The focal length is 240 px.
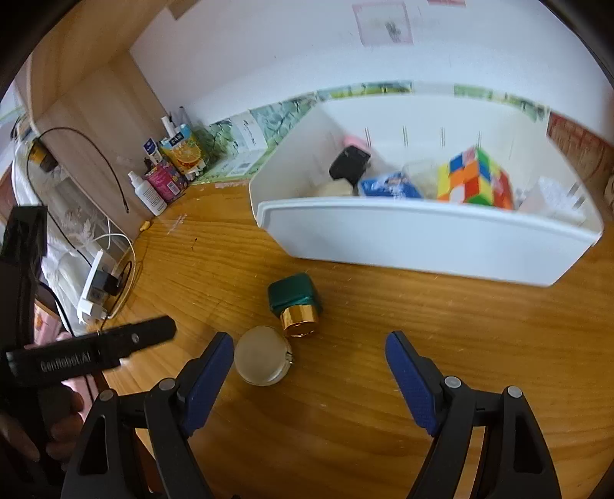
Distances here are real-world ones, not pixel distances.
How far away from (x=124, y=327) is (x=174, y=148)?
0.491 m

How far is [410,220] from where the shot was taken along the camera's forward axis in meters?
0.144

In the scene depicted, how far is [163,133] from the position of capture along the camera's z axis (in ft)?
1.462

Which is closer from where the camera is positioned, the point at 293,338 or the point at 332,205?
the point at 332,205

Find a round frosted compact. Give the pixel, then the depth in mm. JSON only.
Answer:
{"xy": [263, 360], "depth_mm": 180}

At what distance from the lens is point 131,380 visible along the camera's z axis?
233 millimetres

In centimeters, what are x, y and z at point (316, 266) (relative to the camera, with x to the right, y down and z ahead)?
(0.6, -0.5, 23.8)

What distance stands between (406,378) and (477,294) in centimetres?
13.2

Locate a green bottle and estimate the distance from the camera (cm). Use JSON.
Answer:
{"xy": [294, 294], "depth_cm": 18.1}

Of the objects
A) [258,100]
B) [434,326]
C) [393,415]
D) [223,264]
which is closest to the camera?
[393,415]

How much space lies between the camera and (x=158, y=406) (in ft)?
0.187

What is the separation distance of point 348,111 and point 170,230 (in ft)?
1.267

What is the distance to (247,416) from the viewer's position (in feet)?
0.564

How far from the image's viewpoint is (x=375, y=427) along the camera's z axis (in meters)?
0.140

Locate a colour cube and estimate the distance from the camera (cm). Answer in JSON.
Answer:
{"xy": [476, 179], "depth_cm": 14.0}

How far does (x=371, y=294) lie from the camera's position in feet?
0.660

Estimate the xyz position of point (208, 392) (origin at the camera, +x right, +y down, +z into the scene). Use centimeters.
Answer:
(-4.0, 4.8, 7.9)

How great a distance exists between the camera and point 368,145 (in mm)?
328

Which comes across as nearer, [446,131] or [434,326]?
[434,326]

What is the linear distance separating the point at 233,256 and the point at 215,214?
12.7 cm

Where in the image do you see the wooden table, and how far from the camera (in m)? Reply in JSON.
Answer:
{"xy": [384, 422], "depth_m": 0.140}

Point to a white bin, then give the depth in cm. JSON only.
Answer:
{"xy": [422, 215], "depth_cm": 13.6}
